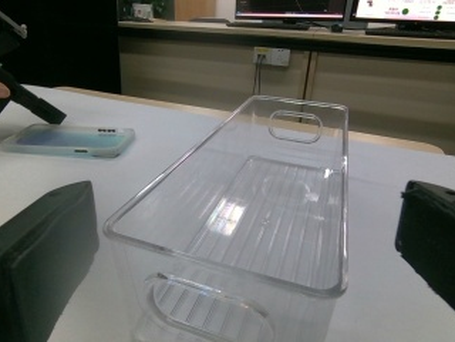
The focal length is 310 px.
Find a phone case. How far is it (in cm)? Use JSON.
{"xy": [70, 141], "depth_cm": 38.4}
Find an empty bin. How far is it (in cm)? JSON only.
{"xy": [252, 207], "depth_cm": 27.9}
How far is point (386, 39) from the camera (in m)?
1.024
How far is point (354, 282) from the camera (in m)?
0.204
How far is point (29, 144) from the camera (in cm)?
36.6
